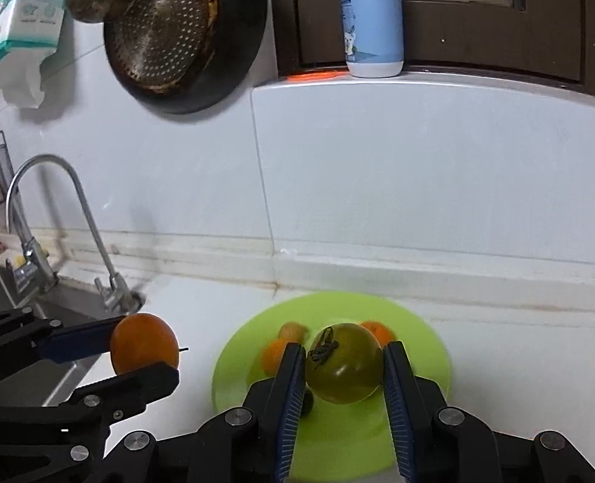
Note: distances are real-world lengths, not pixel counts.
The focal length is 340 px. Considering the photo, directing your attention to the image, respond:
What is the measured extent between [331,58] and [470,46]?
0.157 metres

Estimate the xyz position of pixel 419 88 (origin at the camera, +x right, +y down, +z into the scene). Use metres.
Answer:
(0.109, -0.144, 0.283)

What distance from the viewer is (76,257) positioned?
596 mm

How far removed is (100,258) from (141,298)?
6.85 inches

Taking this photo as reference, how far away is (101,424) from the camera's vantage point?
0.291 feet

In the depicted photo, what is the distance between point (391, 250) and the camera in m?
0.380

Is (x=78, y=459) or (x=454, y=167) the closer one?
(x=78, y=459)

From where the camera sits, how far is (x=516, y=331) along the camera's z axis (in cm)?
31.2

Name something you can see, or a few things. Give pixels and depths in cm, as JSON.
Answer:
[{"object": "yellow-green tomato-like fruit", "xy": [343, 362], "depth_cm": 10.8}, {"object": "soap bottle", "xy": [371, 5], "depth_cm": 26.0}, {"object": "green plate", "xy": [417, 328], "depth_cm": 32.0}]

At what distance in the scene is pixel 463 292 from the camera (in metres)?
0.357

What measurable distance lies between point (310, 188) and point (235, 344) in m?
0.185

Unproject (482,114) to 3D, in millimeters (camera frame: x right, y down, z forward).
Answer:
(168, -122, 272)

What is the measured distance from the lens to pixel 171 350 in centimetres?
15.2

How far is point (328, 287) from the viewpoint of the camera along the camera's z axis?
0.419m

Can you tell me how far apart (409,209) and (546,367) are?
22.3 centimetres

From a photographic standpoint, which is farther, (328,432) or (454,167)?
(454,167)

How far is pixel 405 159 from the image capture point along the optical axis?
32.3cm

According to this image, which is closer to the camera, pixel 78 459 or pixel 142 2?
pixel 78 459
